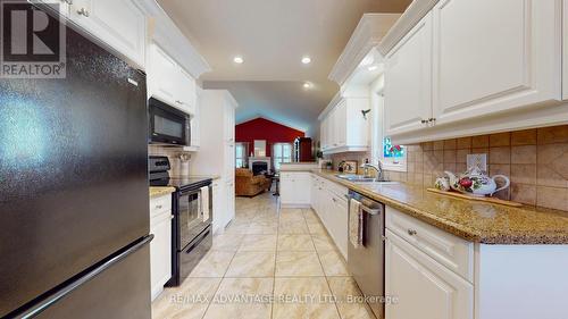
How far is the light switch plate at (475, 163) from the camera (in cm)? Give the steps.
Opposite edges: (466, 162), (487, 162)
Actual span ≈ 12.7 cm
Span in pixels = 487 - 466 = 21 px
Focal length ≈ 240 px
Distance = focal length * actual span / span in pixels = 240 * 12.7 / 21 = 145.1 cm
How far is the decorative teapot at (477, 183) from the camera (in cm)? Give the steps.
Opposite edges: (444, 173), (509, 186)
Actual span ≈ 36.9 cm
Span in pixels = sqrt((509 - 444)^2 + (186 - 173)^2) = 66 px
Distance = focal length * actual span / span in pixels = 240 * 36.9 / 66 = 134.2 cm
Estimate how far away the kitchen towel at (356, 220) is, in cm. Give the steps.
Opposite edges: (355, 199), (355, 248)
Actual span ≈ 36.6 cm
Span in pixels = 248 - 199 = 49 px
Distance = focal length * actual span / span in pixels = 240 * 36.6 / 49 = 179.3 cm
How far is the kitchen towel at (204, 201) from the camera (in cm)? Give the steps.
Opposite edges: (204, 186), (205, 221)
Actual span ≈ 38.6 cm
Span in pixels = sqrt((205 - 204)^2 + (221 - 186)^2) = 35 px
Distance = focal length * actual span / span in pixels = 240 * 38.6 / 35 = 264.7 cm
